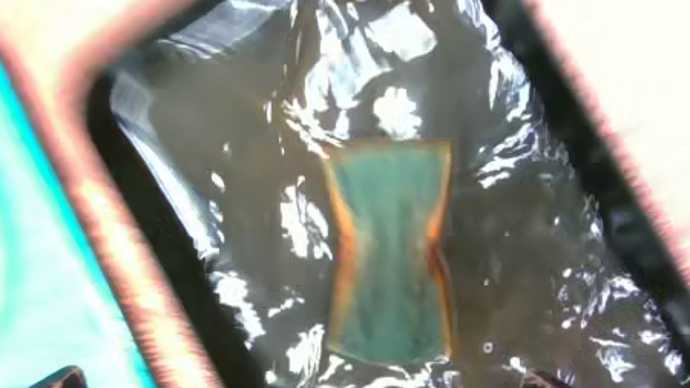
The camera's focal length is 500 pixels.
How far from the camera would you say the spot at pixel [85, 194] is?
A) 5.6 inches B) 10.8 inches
B
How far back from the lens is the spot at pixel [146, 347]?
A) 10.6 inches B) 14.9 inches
A
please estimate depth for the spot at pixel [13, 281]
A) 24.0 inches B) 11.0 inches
B
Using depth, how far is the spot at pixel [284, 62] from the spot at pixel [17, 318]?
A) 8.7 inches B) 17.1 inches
A
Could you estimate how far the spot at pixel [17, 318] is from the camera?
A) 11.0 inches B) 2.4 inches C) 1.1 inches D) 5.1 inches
A
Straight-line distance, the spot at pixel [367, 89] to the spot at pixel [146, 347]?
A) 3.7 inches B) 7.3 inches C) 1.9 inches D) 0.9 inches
B
